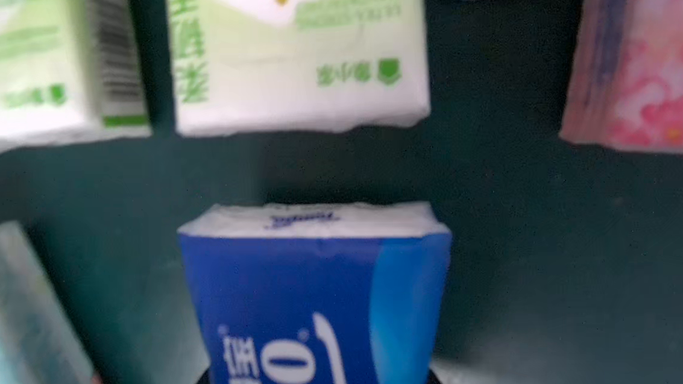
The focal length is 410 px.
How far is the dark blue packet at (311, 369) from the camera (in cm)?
7.3
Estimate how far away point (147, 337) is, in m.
0.13
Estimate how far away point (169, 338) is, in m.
0.13
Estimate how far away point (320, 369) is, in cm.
6.9
